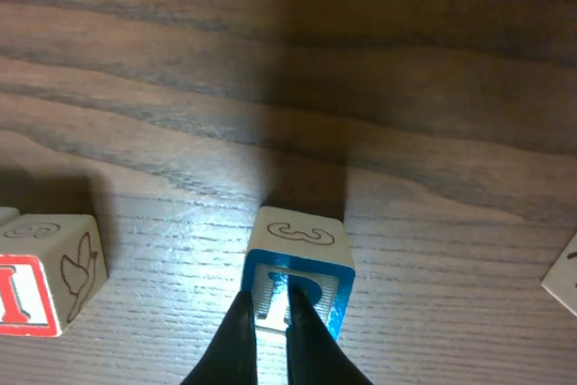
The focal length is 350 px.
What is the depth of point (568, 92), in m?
0.10
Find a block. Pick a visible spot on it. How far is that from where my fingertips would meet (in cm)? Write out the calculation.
Where the fingertips would meet: at (260, 318), depth ≈ 9.5 cm
Block: at (30, 271), depth ≈ 10.2 cm
Ahead = object depth − fingertip depth = 10.2 − 9.5 = 0.7 cm
Right of the fingertips ≈ -6.8 cm
Down from the fingertips ≈ -1.1 cm
Straight-line distance = √(ahead² + right² + down²) = √(0.7² + (-6.8)² + (-1.1)²) = 6.9 cm
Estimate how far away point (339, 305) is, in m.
0.10
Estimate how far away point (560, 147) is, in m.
0.10
